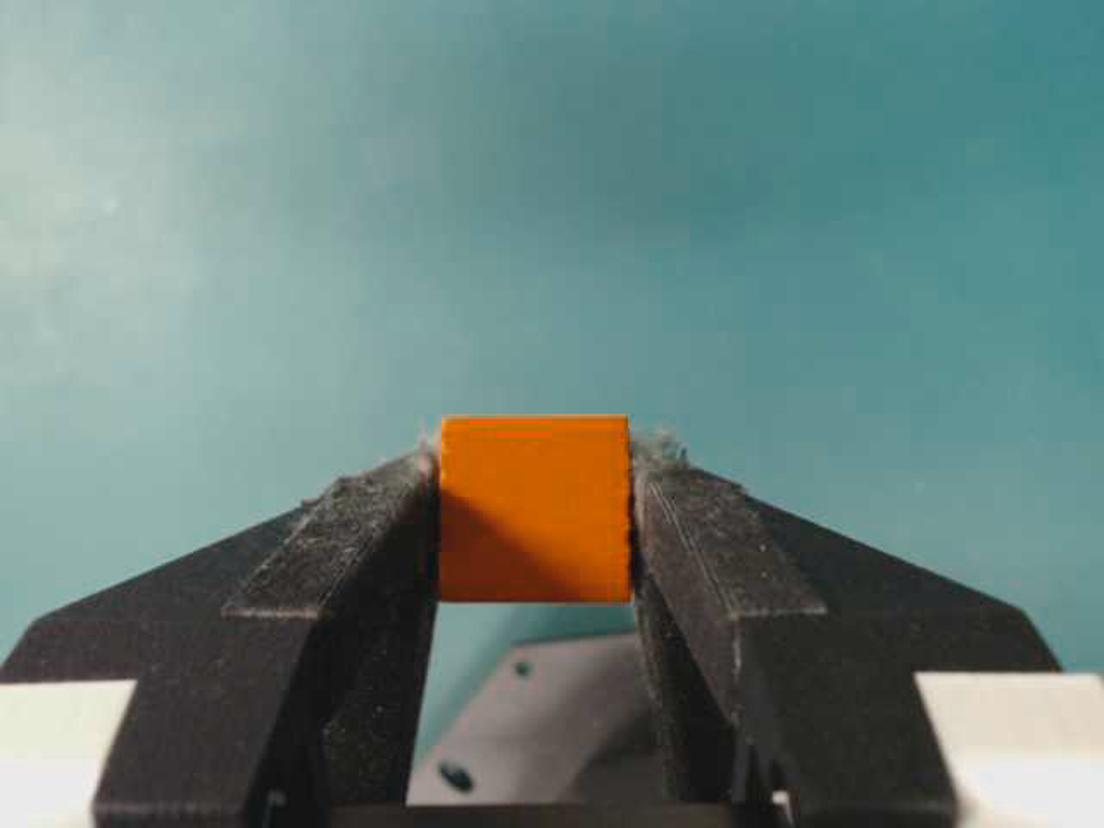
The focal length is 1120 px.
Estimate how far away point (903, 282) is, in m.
0.367
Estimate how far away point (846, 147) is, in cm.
37.2
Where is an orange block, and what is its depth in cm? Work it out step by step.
Location: (535, 487)
Edges: (440, 508), (628, 508)
Apparent size = 628 - 440 = 188 px
Actual size ≈ 2.4 cm
Depth = focal length * actual size / apparent size = 1120 * 2.4 / 188 = 14.3 cm
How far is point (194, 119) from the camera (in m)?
0.394
